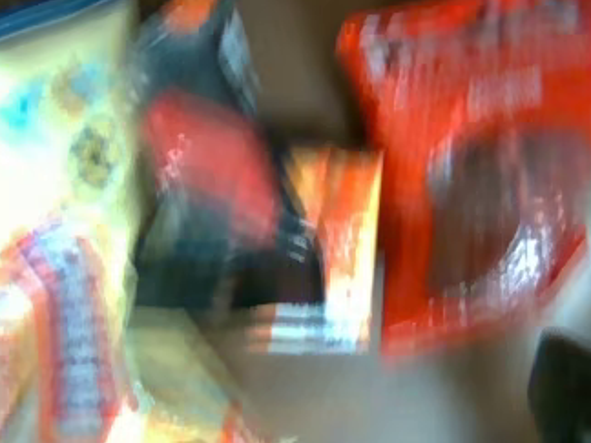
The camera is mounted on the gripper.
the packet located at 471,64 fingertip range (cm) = 16
